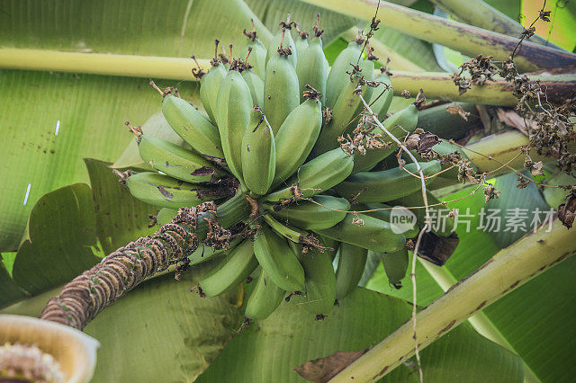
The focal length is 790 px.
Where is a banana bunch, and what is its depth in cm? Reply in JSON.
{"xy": [287, 168], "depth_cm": 97.6}
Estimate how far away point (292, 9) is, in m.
1.42
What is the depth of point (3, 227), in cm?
126.1
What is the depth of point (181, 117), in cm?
103.2
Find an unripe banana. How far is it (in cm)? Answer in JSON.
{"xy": [233, 118], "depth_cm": 94.5}
